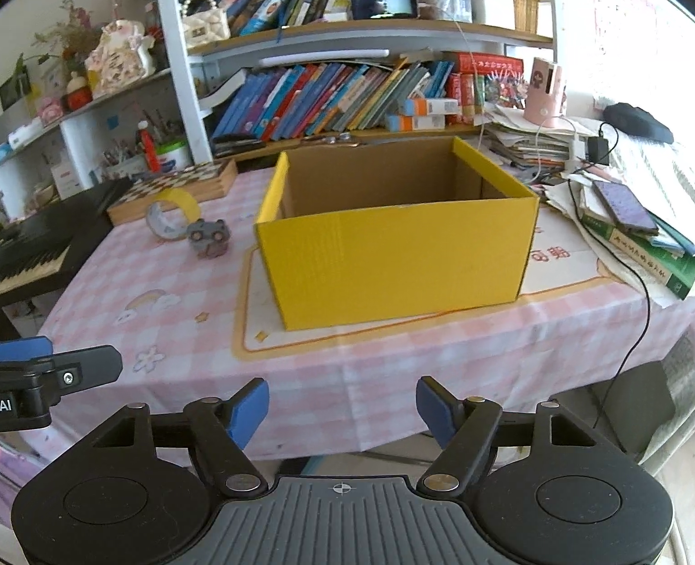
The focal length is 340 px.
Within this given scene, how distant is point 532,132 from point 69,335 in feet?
3.05

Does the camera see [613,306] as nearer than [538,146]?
Yes

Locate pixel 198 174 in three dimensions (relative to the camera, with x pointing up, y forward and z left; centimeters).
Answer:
(23.4, 64.8, 31.7)

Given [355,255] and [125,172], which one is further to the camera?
[125,172]

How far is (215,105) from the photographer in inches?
27.11

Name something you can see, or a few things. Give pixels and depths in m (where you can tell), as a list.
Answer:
- phone [623,211]: 0.365 m
- small grey toy car [209,236]: 0.429 m
- keyboard [21,257]
- yellow tape roll [173,214]
- trailing cable [648,315]
- yellow cardboard box [397,266]: 0.284 m

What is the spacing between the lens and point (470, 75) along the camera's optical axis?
0.75 m

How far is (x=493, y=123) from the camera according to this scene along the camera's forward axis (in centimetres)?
65.8

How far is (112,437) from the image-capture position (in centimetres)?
6.4

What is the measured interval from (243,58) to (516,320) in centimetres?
96.0

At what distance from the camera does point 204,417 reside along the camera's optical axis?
0.08 m

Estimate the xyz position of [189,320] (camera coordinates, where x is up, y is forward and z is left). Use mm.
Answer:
(-41, 351, 179)

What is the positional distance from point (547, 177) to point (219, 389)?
26.57 inches

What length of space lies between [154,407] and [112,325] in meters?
0.14

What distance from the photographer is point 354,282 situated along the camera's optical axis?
29.2 cm

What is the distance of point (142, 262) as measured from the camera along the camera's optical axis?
476 mm

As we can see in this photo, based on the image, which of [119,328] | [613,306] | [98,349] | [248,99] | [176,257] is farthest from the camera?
[248,99]

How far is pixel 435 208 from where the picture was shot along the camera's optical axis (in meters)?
0.25
